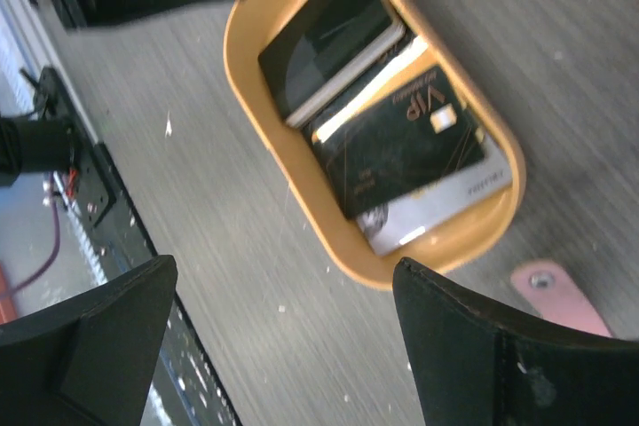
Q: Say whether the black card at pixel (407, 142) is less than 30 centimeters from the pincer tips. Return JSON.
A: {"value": true}
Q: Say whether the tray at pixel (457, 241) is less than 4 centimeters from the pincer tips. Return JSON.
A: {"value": false}
